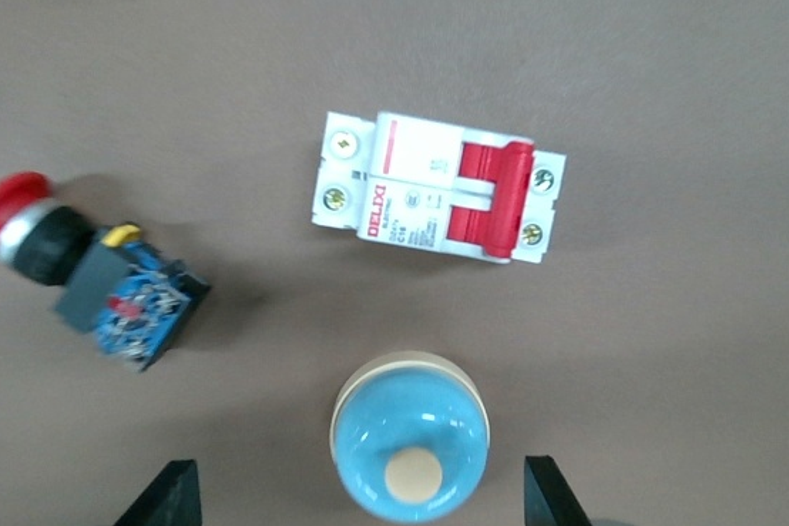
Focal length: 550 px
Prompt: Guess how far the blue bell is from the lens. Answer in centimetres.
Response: About 19.1 cm

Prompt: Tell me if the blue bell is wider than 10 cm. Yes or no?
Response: No

